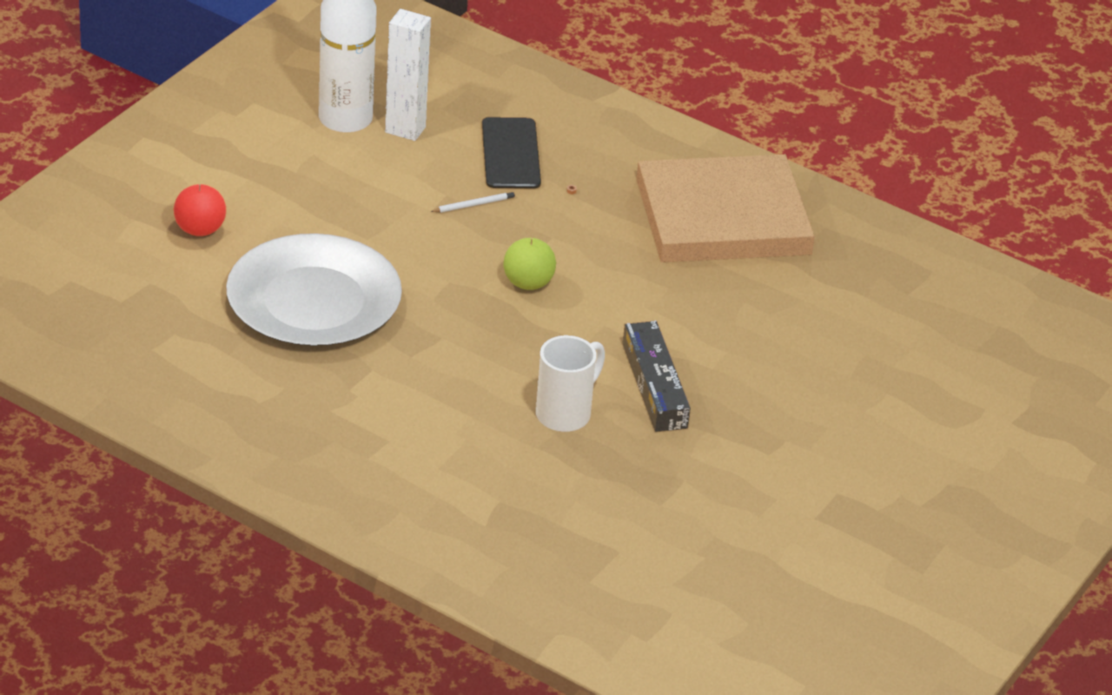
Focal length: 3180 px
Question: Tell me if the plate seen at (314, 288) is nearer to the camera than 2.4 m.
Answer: no

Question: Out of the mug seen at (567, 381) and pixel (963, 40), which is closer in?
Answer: the mug seen at (567, 381)

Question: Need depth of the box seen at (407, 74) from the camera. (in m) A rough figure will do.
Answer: 4.4 m

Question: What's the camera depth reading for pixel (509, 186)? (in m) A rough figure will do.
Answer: 4.4 m

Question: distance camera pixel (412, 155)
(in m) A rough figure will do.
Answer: 4.5 m

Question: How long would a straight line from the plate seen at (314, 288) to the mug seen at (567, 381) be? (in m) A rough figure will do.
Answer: 0.4 m

